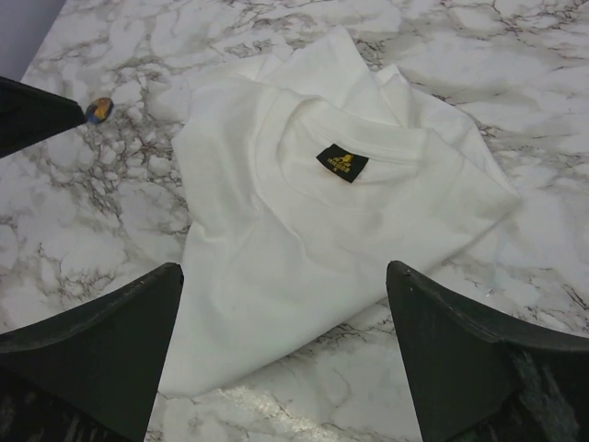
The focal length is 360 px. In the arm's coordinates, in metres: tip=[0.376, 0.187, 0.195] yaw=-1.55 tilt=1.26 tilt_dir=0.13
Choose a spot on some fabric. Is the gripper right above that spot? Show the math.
Fabric: at (291, 243)
Spot straight below the gripper: (356, 314)
Offset right in the image ~ -0.053 m
Offset up in the image ~ 0.064 m
Image right, in the arm's axes = (cos(yaw), sin(yaw)) = (cos(-1.55), sin(-1.55)) = (0.021, -1.000)
Image up, in the arm's axes = (-sin(yaw), cos(yaw)) = (1.000, 0.021)
Move = offset right * image right + offset up * image up = -0.053 * (0.021, -1.000) + 0.064 * (1.000, 0.021) = (0.063, 0.054) m
Goal = tip + move = (0.376, 0.187) + (0.063, 0.054) = (0.439, 0.241) m
Length of the move = sqrt(0.063**2 + 0.054**2) = 0.083 m
Lined up (within 0.02 m)? 0.083 >= 0.02, so no
